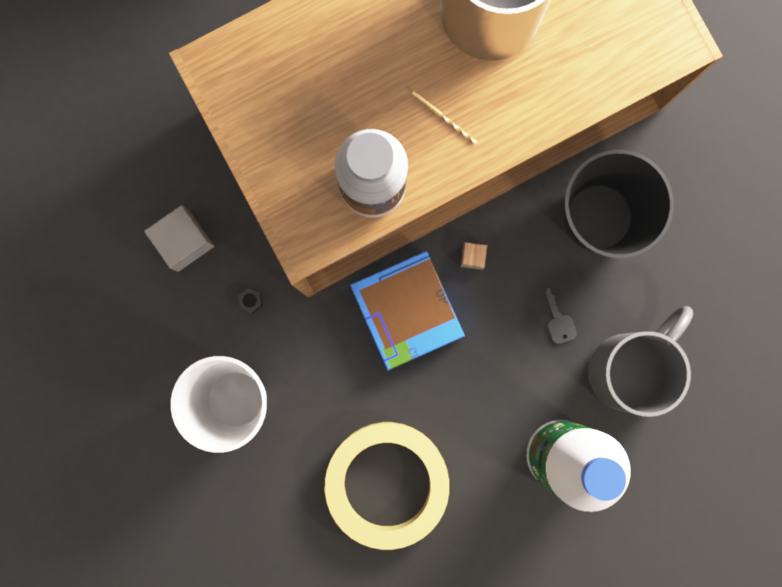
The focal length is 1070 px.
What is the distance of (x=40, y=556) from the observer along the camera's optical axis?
0.94 m

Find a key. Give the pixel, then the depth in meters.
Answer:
[559, 322], 0.955 meters

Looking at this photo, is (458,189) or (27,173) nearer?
(458,189)

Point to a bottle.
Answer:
(579,465)

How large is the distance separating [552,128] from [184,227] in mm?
331

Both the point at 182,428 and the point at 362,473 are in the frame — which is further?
the point at 362,473

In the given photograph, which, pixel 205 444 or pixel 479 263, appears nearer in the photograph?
pixel 205 444

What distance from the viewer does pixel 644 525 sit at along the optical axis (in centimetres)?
94.8

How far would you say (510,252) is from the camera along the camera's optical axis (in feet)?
3.16

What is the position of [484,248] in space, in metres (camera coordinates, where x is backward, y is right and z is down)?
(-0.942, 0.083, -0.039)

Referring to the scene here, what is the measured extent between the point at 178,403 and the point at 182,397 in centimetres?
1.2

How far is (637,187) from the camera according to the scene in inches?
36.49

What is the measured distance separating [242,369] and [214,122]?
0.711ft

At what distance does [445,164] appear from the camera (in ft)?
2.61

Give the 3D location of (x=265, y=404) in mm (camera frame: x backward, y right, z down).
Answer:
(-853, -100, 89)

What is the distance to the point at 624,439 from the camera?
95.2 centimetres

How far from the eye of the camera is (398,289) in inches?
36.64

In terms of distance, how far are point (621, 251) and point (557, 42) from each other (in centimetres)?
19.7

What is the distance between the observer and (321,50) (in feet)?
2.63
